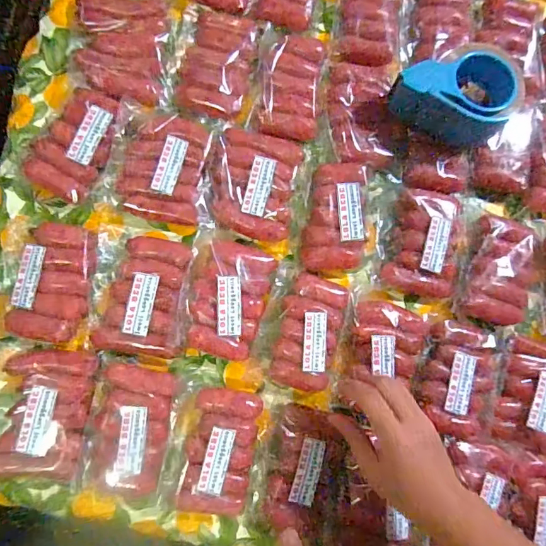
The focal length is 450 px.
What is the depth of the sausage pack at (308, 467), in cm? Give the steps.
Edge pixels: (323, 411), (300, 536)
True size ≈ 14.2 cm
Size in pixels = √((323 - 300)² + (536 - 411)²) = 127 px
Depth = focal length · true size / size in pixels = 450 · 14.2 / 127 = 50.3 cm
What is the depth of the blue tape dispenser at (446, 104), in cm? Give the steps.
Edge pixels: (388, 95), (522, 95)
True size ≈ 16.3 cm
Size in pixels = 522 - 388 = 134 px
Depth = focal length · true size / size in pixels = 450 · 16.3 / 134 = 54.7 cm
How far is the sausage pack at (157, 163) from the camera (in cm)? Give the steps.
Edge pixels: (172, 114), (153, 221)
True size ≈ 12.8 cm
Size in pixels = √((172 - 153)² + (221 - 114)²) = 109 px
Depth = focal length · true size / size in pixels = 450 · 12.8 / 109 = 52.8 cm
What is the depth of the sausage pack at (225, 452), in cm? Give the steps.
Edge pixels: (232, 389), (206, 513)
True size ≈ 14.0 cm
Size in pixels = √((232 - 206)² + (513 - 389)²) = 127 px
Depth = focal length · true size / size in pixels = 450 · 14.0 / 127 = 49.6 cm
